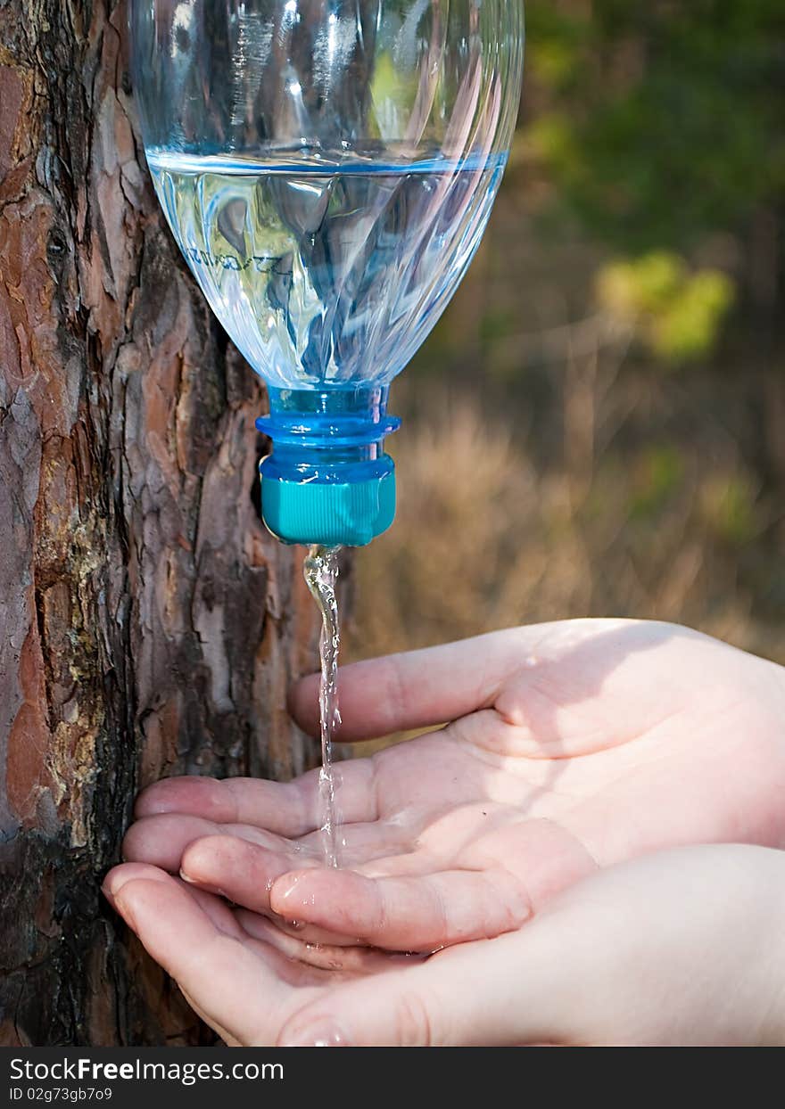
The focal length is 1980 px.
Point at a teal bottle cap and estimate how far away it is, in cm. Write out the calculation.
Location: (329, 510)
Endpoints: (262, 510), (394, 509)
Span in the image = sqrt((394 - 262)^2 + (510 - 509)^2) = 132 px
Physical span: about 3.0 cm
Depth = focal length * physical span / span in the image = 1980 * 3.0 / 132 = 45.0 cm
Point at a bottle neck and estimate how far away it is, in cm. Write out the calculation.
Location: (327, 466)
Endpoints: (326, 546), (329, 390)
Span in the image = sqrt((329 - 326)^2 + (546 - 390)^2) = 156 px
Physical span: about 3.5 cm
Depth = focal length * physical span / span in the image = 1980 * 3.5 / 156 = 44.4 cm
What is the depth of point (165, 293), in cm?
46.3
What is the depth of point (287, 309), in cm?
45.6
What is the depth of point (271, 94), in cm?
43.4
